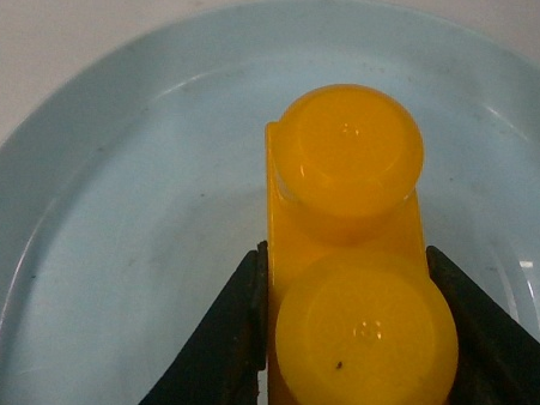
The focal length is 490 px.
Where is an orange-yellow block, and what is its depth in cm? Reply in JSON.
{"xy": [364, 351], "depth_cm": 6.8}
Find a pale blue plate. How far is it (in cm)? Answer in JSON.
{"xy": [95, 240], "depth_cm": 13.1}
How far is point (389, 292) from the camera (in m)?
0.071
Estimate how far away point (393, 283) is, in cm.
7.1
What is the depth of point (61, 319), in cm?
12.2
